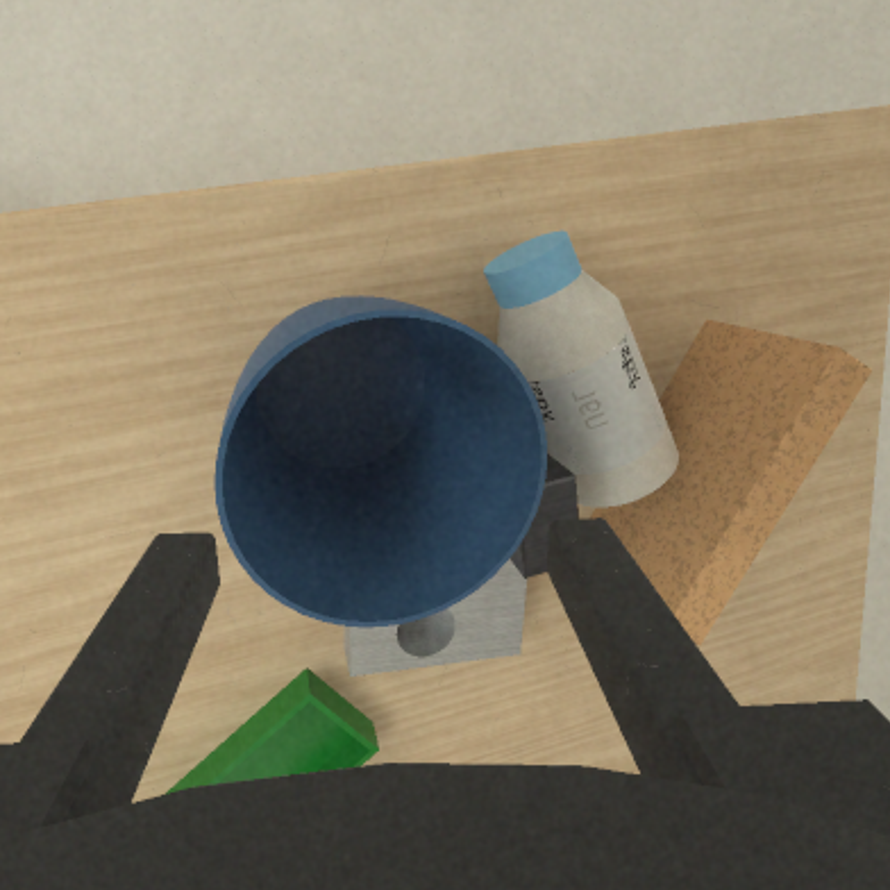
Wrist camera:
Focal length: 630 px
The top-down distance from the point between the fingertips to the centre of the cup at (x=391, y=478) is 0.3 inches.
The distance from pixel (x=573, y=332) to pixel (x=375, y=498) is 3.3 inches.
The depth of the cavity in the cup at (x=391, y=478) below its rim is 3.3 inches.
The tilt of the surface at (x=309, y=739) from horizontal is 0 degrees.
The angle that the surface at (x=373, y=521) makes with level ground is 84 degrees.
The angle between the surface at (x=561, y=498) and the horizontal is 0 degrees.
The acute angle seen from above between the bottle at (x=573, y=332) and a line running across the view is 63 degrees.
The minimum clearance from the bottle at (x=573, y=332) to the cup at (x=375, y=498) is 0.8 inches.
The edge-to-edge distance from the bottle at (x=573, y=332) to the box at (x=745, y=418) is 0.2 inches.
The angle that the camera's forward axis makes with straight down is 26 degrees.
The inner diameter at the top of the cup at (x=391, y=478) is 2.9 inches.
